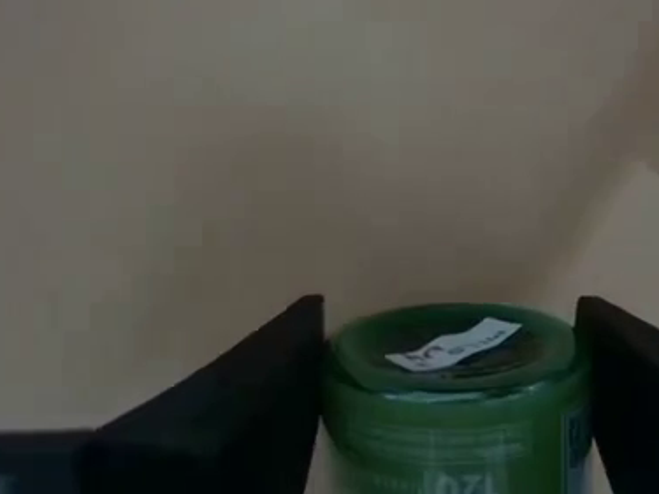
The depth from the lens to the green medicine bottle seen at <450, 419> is 7.7 centimetres.
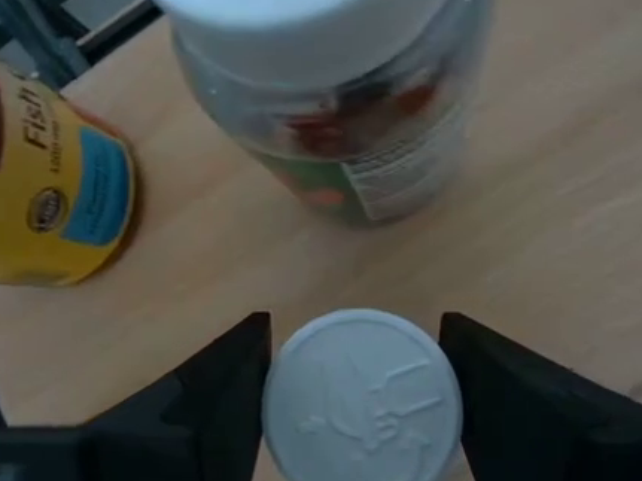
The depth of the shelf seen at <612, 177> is 15.6 centimetres.
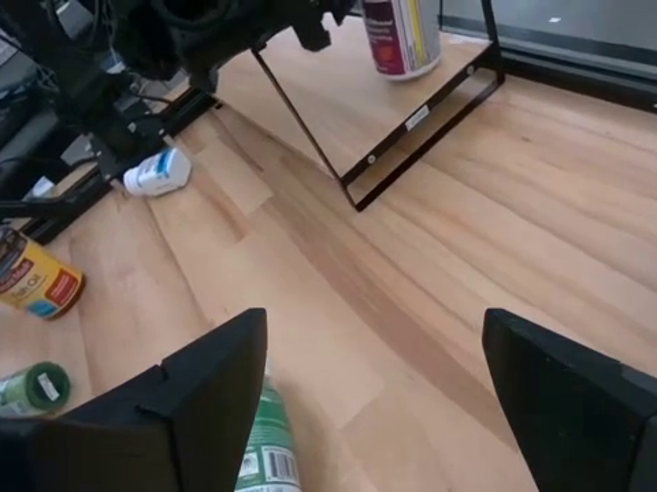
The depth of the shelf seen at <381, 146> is 40.0 centimetres.
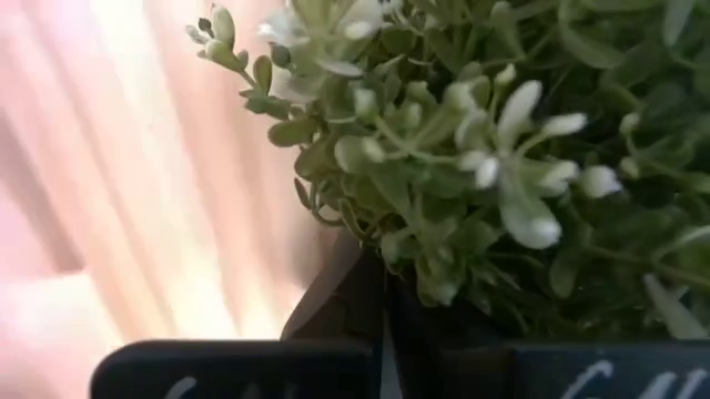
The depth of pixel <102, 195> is 16.3 centimetres.
